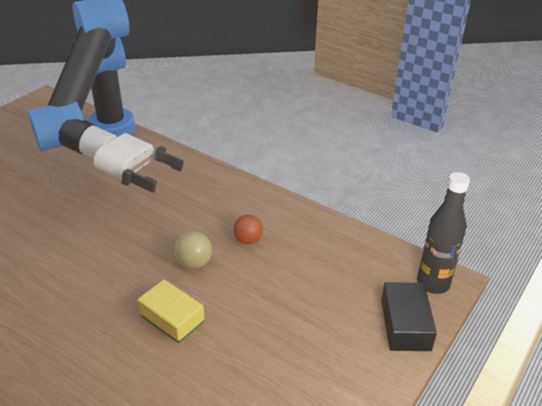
(1) Estimate the distance from the camera to the ball at (193, 250). Measure in cm. Return JSON.
Solution: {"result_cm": 109.5}
(2) Report the point-to-point distance between the bottle at (444, 238) and the ball at (193, 250). Measure in cm. Return JSON.
Solution: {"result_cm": 42.6}
(3) Need depth of the bottle at (444, 238) from the camera. Measure in cm. Return JSON.
Solution: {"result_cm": 101.8}
(4) Along the viewing direction, how far away is the spot at (158, 249), in cm? Return JSON.
Solution: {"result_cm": 117.7}
